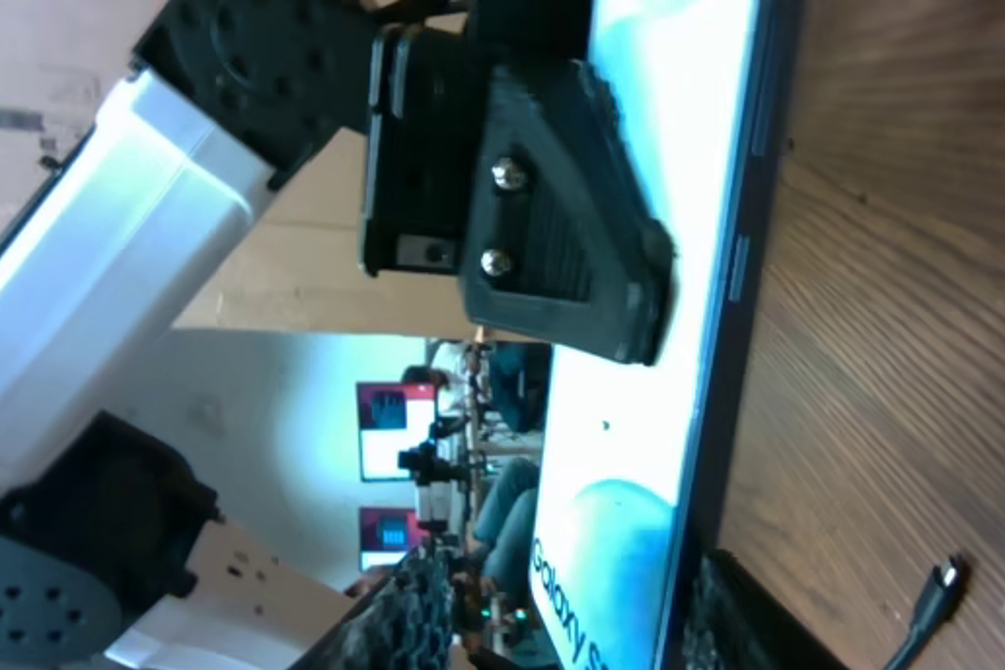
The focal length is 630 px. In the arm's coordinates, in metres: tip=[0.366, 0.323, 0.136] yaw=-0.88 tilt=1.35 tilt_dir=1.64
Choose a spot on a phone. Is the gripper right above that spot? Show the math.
Phone: at (637, 448)
Spot straight below the gripper: (652, 577)
Offset right in the picture ≈ -0.005 m
Offset up in the picture ≈ 0.020 m
Picture right, in the arm's axes = (cos(yaw), sin(yaw)) = (cos(-0.88), sin(-0.88)) = (0.637, -0.771)
Picture up, in the arm's axes = (-sin(yaw), cos(yaw)) = (0.771, 0.637)
Move = offset right · picture right + offset up · picture up = -0.005 · (0.637, -0.771) + 0.020 · (0.771, 0.637) = (0.012, 0.017) m
New position = tip + move = (0.366, 0.323) + (0.012, 0.017) = (0.378, 0.340) m
Distance to move = √(0.012² + 0.017²) = 0.021 m
Lined up (within 0.02 m)? 0.021 ≥ 0.02, so no
